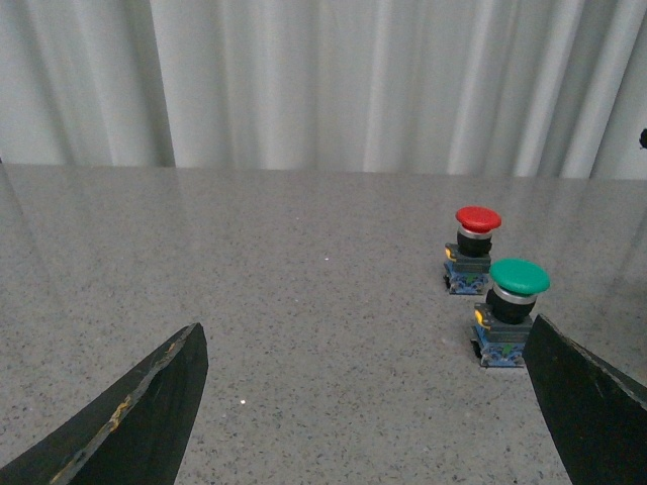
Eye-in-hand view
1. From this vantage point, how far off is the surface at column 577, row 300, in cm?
37.0
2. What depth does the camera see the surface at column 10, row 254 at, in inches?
17.0
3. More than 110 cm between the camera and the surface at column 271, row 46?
no
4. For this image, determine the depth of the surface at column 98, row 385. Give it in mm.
277
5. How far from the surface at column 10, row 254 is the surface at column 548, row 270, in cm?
57.2
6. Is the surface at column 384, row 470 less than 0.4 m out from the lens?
yes
